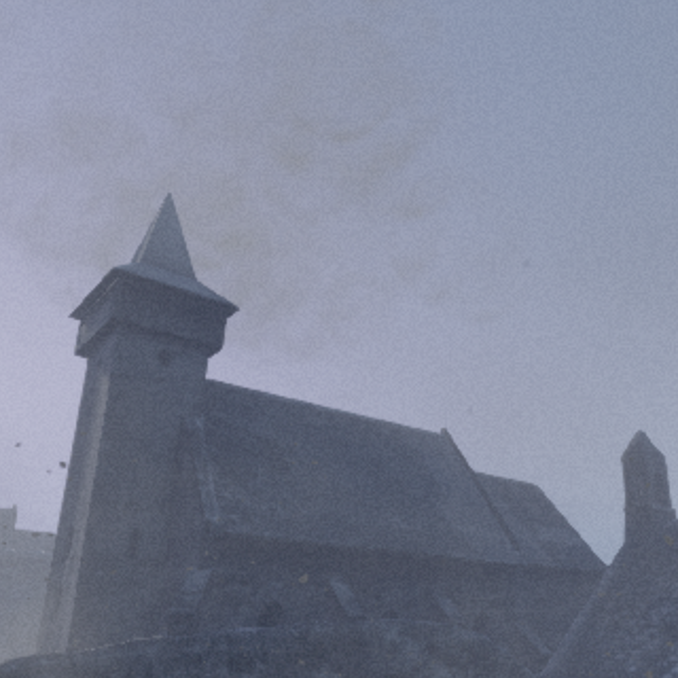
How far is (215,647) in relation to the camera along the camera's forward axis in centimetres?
1430

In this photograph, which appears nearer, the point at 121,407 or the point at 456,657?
the point at 456,657

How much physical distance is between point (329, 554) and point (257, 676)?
6.76m

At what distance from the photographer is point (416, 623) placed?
16.9m

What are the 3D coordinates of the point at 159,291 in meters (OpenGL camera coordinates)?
(-5.84, 1.39, -23.50)

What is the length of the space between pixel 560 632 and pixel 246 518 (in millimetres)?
14865

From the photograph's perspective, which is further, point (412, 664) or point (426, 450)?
point (426, 450)

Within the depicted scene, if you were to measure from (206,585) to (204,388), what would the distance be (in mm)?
7281

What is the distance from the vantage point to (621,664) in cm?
2096

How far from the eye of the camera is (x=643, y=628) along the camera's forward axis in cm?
2188

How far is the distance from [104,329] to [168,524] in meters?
6.71

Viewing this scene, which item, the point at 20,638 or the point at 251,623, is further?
the point at 20,638

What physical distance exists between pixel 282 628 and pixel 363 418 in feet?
46.1

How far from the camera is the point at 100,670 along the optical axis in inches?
516

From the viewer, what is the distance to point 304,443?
25.0 metres

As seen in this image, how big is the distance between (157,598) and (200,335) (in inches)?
339

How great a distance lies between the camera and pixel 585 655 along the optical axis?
22370mm

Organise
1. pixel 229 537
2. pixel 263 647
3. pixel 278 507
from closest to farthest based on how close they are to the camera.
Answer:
1. pixel 263 647
2. pixel 229 537
3. pixel 278 507

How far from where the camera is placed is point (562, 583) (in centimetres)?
2718

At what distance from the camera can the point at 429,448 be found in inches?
1164

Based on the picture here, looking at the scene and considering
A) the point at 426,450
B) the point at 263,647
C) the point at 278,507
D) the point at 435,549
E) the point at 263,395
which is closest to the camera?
the point at 263,647

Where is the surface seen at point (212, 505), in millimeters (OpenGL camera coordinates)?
(-3552, -4936, -19642)

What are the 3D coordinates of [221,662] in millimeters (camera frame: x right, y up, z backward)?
(-2459, -6971, -14234)
